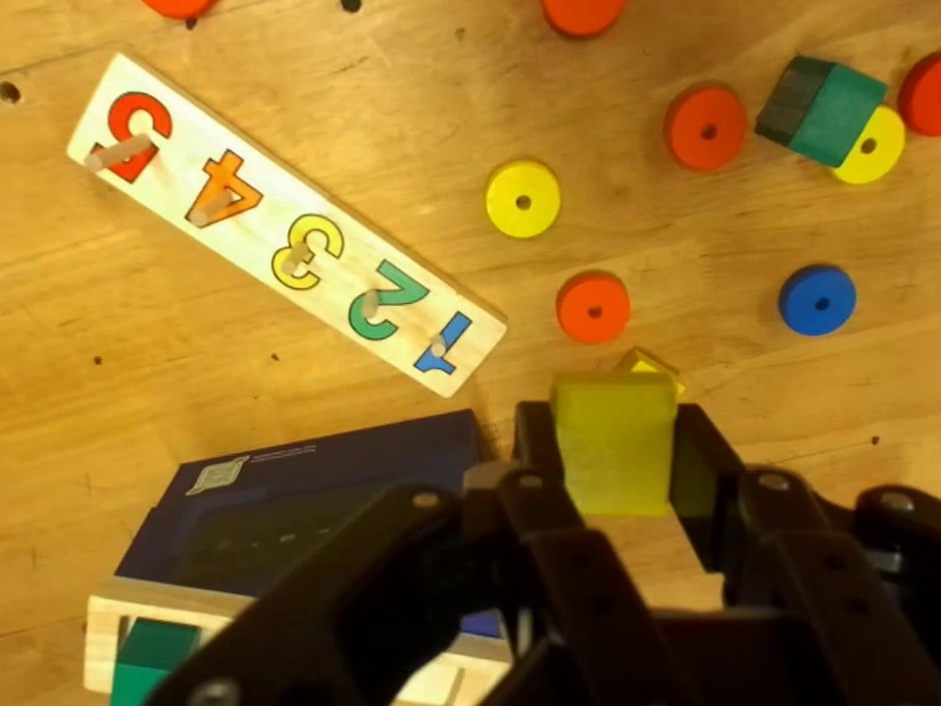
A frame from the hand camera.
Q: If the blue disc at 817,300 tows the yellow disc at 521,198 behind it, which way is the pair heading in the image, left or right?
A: Right.
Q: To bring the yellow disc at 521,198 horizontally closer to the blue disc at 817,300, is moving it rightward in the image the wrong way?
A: No.
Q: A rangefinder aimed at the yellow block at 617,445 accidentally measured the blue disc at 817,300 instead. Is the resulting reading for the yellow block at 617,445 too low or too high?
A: Too high.
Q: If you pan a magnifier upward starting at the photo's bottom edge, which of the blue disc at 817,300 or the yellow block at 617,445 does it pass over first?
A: The yellow block.
